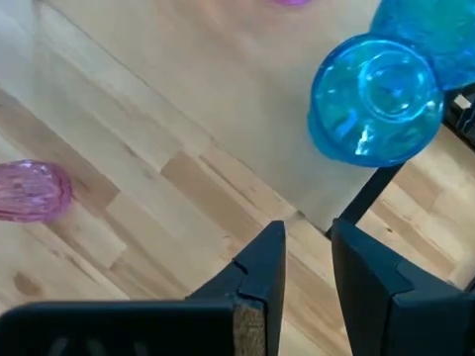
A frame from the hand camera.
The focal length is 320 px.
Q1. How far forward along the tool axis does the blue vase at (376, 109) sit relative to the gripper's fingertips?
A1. 5.4 centimetres.

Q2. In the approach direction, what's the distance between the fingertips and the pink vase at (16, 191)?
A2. 18.4 centimetres.

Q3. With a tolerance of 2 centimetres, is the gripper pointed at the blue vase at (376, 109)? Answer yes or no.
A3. No.

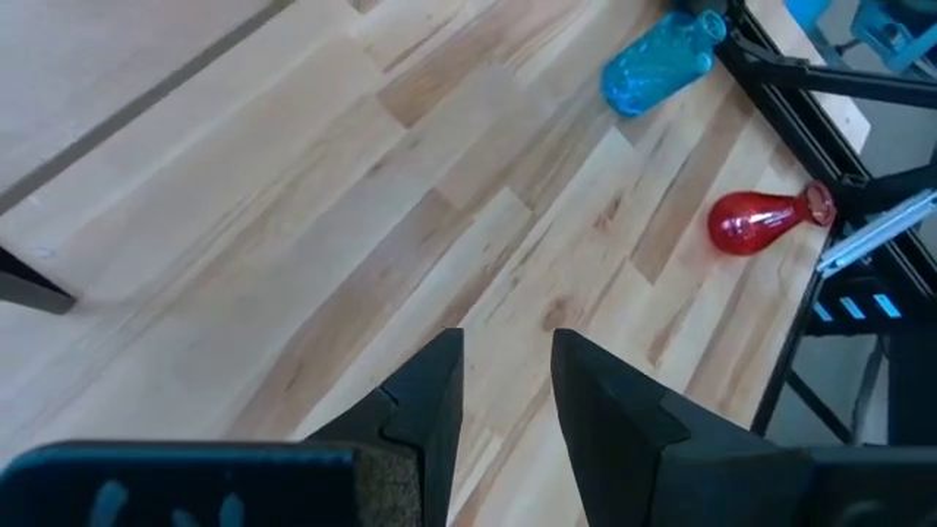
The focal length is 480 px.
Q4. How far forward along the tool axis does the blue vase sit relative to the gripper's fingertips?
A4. 35.9 centimetres.

